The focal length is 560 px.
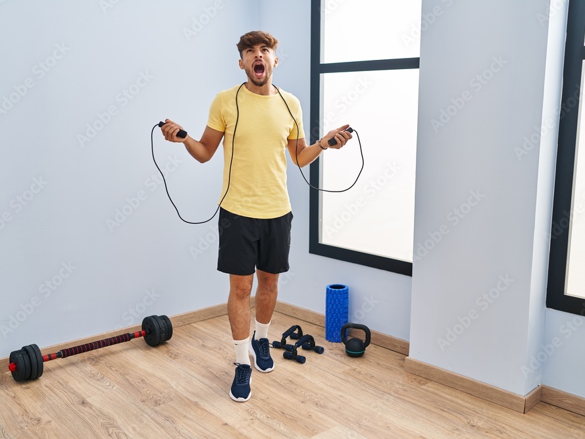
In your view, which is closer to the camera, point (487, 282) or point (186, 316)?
point (487, 282)

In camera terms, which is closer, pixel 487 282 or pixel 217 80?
pixel 487 282

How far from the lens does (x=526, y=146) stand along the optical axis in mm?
2185

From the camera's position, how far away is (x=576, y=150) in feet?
7.25

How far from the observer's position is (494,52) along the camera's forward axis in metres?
2.23

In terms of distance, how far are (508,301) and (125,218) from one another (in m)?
1.89

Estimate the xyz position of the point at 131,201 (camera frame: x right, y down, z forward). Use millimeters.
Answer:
(-844, -93, 2935)

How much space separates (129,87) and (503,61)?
178 centimetres

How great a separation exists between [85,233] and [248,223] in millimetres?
963

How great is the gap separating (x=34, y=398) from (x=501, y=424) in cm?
187

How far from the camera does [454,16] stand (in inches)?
91.9

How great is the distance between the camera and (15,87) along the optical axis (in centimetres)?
247

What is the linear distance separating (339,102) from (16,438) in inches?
87.0

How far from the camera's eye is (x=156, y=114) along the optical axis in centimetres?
299

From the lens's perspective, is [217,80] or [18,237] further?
[217,80]

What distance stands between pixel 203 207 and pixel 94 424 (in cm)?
144

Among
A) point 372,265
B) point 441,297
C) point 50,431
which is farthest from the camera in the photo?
point 372,265

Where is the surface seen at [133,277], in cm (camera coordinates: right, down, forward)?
(-85, 31, 300)

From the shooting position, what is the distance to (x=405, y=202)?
288 cm

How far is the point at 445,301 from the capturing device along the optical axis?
249 cm

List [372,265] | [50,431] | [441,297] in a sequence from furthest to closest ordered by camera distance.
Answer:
[372,265] → [441,297] → [50,431]

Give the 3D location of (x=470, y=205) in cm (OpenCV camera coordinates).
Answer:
(75, -6, 238)

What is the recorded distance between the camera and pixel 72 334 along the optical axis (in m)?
2.79
